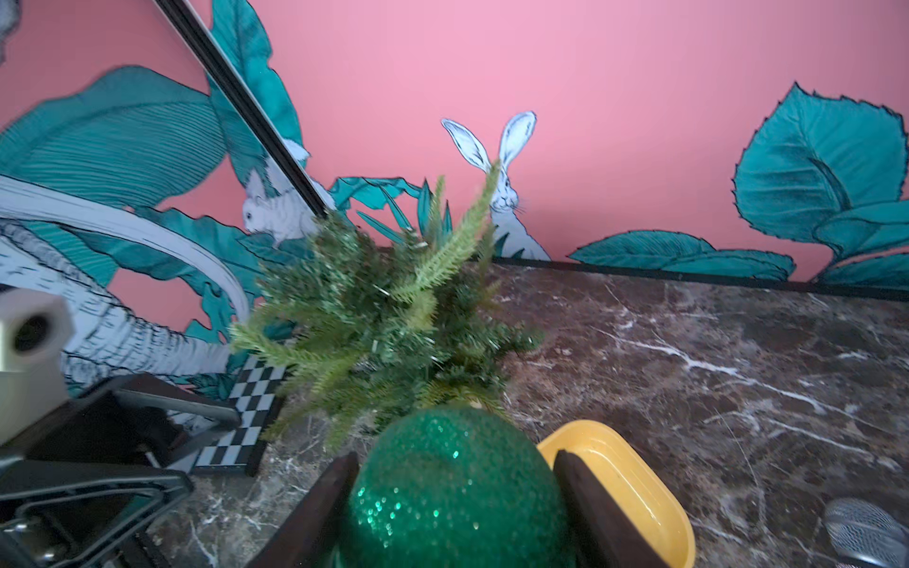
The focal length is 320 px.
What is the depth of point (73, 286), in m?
0.529
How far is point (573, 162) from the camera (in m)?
0.516
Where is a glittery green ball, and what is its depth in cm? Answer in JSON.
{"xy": [456, 498], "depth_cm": 6.5}
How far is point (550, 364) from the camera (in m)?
0.536
